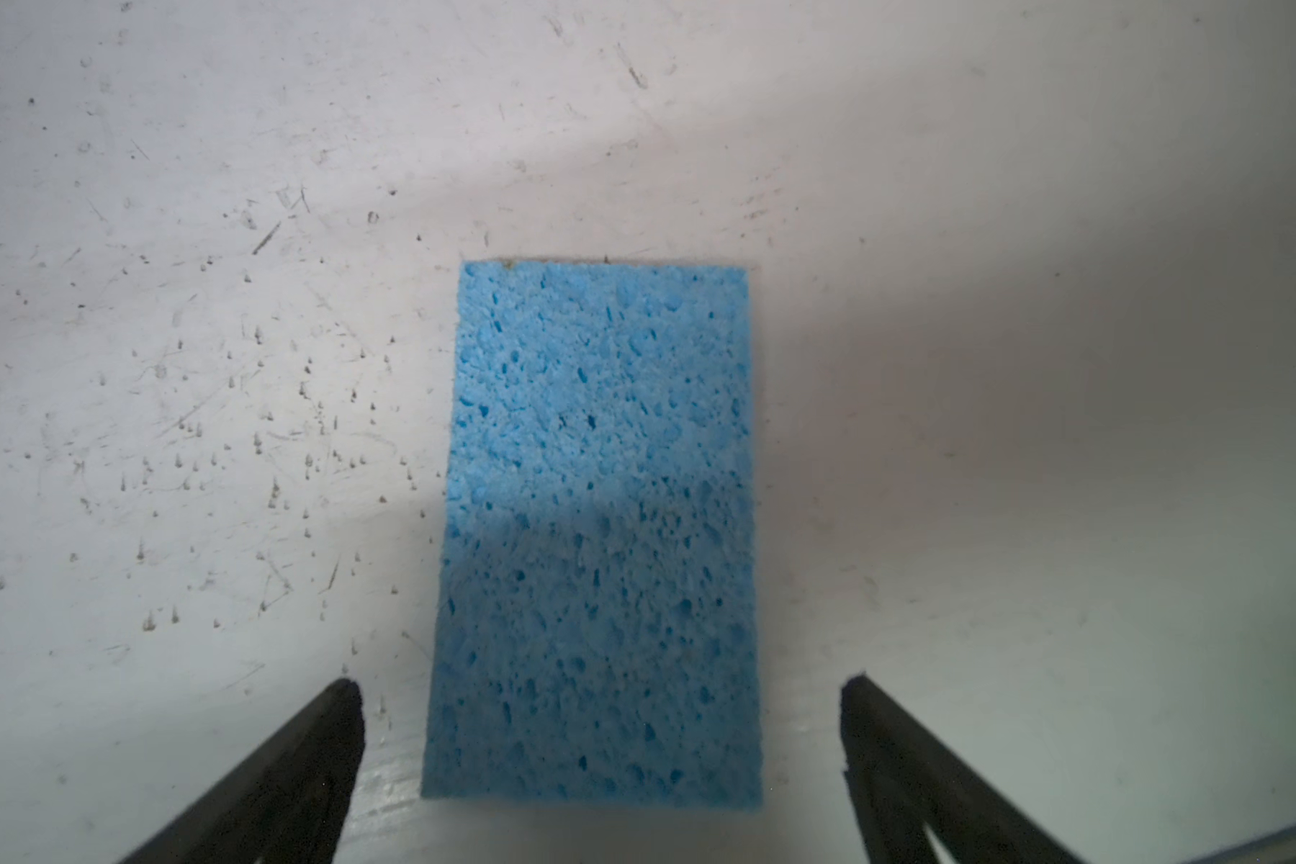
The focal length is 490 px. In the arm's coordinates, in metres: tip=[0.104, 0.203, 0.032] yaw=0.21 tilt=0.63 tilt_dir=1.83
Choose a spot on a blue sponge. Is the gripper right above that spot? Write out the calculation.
Blue sponge: pixel (592, 664)
Going straight down, the gripper lands at: (600, 673)
Offset right in the picture ≈ -0.002 m
Offset up in the picture ≈ 0.002 m
Picture right, in the arm's axes = (cos(yaw), sin(yaw)) = (cos(0.21), sin(0.21)) = (0.978, 0.208)
Picture up, in the arm's axes = (-sin(yaw), cos(yaw)) = (-0.208, 0.978)
Move = offset right × picture right + offset up × picture up = -0.002 × (0.978, 0.208) + 0.002 × (-0.208, 0.978) = (-0.002, 0.002) m
Target = tip + move = (0.104, 0.203) + (-0.002, 0.002) = (0.102, 0.205) m
Length of the move = √((-0.002)² + 0.002²) = 0.003 m
Lined up (within 0.02 m)? 0.003 < 0.02, so yes
